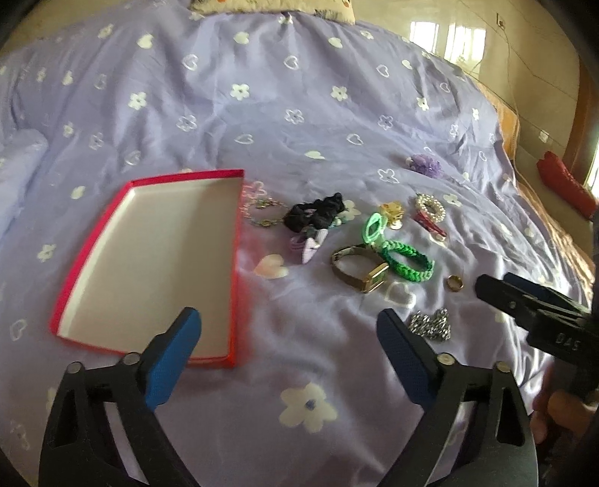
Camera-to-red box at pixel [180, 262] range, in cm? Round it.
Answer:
24
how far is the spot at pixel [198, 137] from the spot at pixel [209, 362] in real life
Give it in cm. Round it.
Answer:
44
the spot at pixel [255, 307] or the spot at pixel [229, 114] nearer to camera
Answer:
spot at pixel [255, 307]
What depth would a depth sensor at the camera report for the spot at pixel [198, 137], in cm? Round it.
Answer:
42
